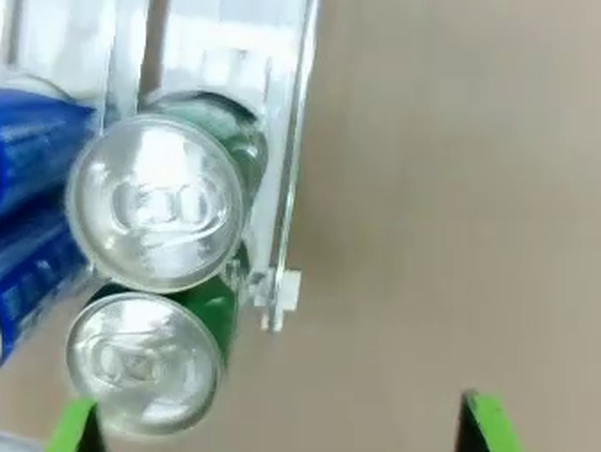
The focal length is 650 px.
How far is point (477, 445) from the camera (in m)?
0.116
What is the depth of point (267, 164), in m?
0.308
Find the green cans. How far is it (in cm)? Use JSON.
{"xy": [164, 201], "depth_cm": 17.6}
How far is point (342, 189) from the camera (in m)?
0.321
